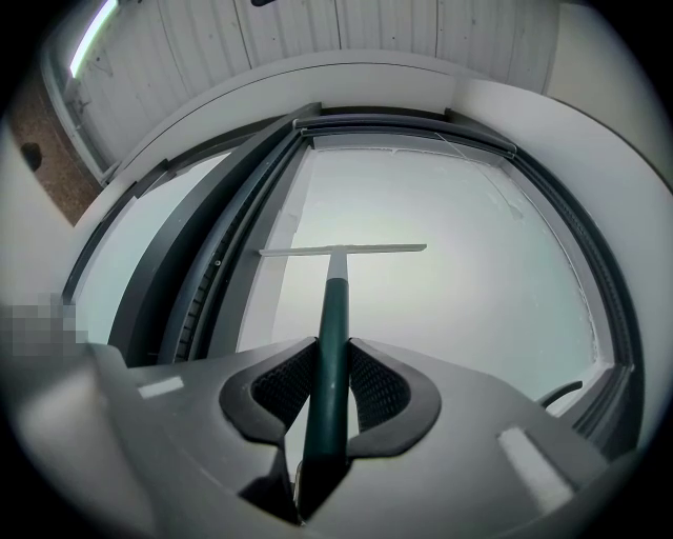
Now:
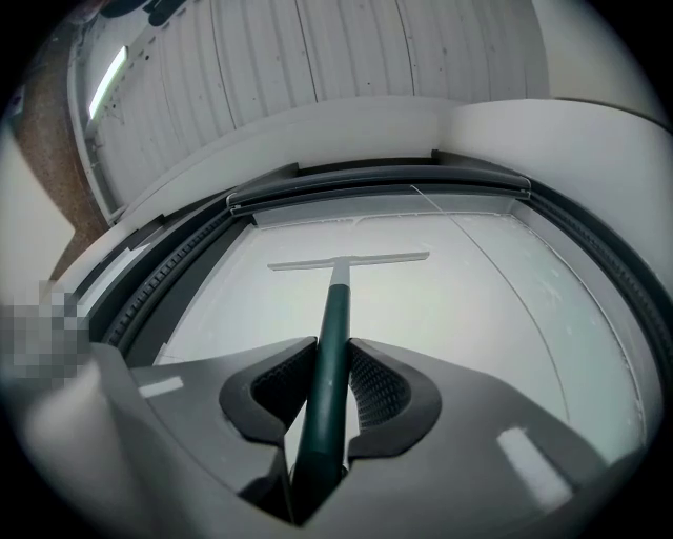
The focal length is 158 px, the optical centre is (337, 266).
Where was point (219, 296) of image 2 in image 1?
[313, 184]
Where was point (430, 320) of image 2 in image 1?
[446, 196]
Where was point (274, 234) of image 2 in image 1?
[334, 154]
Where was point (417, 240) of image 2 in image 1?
[435, 166]
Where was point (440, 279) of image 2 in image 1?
[449, 184]
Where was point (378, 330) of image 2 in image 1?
[423, 196]
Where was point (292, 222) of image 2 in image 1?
[346, 147]
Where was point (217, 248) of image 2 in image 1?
[297, 157]
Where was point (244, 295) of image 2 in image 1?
[336, 182]
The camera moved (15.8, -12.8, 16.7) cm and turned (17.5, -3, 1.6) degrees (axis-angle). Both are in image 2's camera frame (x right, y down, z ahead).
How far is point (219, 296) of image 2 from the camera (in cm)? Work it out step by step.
Match in image 1: (313, 184)
Lens distortion: too large to triangulate
Depth ≈ 22.9 cm
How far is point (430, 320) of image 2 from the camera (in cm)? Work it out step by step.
Match in image 1: (446, 196)
Lens distortion: too large to triangulate
Depth ≈ 15.6 cm
